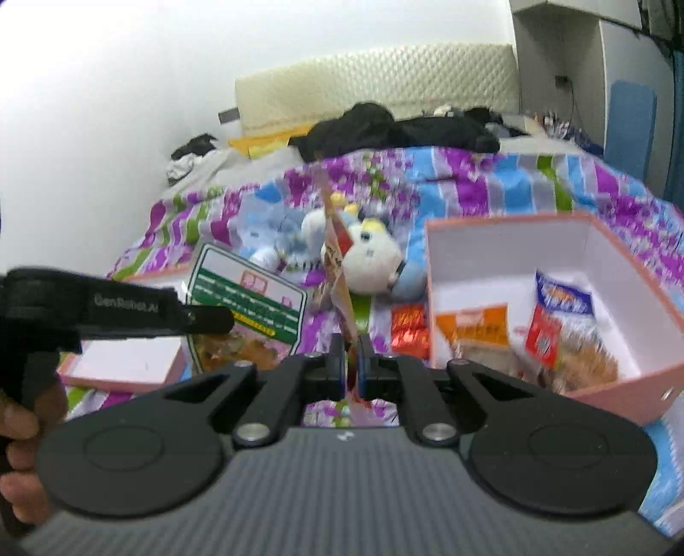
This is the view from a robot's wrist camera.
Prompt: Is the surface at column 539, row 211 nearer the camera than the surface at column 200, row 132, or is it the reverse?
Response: The surface at column 539, row 211.

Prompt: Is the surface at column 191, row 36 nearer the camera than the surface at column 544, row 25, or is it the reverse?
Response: The surface at column 544, row 25.

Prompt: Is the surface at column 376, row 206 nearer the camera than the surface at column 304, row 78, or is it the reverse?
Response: The surface at column 376, row 206.

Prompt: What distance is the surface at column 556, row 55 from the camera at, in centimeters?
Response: Around 142 centimetres.

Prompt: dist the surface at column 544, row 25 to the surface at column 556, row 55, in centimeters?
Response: Around 23 centimetres.

